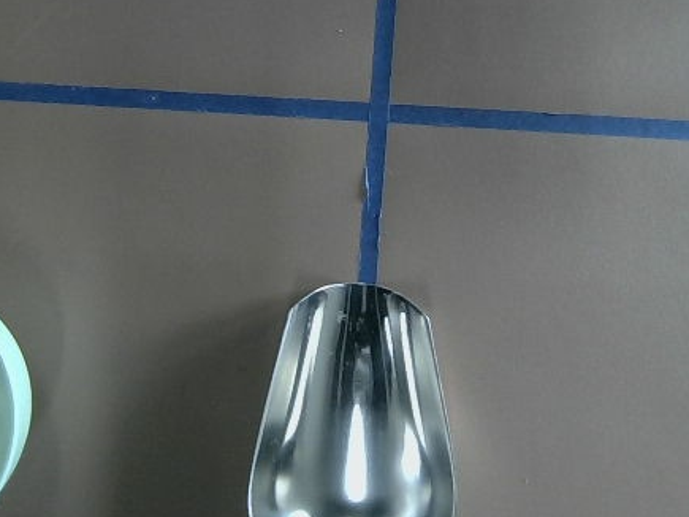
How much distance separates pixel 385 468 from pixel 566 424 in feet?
0.326

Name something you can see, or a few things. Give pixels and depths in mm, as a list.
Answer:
- steel scoop (354, 462): 360 mm

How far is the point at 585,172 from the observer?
1.239 feet

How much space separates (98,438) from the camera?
1.293 ft

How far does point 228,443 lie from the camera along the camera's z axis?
0.391 m

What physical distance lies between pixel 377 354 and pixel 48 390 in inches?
7.00

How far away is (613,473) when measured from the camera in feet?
1.258

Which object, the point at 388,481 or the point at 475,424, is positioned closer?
the point at 388,481

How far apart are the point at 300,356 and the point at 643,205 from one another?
193mm

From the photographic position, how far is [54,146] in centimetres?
38.8

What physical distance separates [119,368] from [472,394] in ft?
0.613

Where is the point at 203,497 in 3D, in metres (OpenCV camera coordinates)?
(-0.074, 0.126, 0.393)

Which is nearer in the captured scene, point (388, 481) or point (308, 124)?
point (388, 481)

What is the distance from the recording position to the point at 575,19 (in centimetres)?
37.4

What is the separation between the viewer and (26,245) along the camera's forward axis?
15.41 inches

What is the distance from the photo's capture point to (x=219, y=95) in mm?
383

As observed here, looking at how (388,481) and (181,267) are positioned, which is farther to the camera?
(181,267)

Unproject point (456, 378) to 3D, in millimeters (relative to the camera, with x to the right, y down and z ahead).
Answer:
(59, 63, 386)
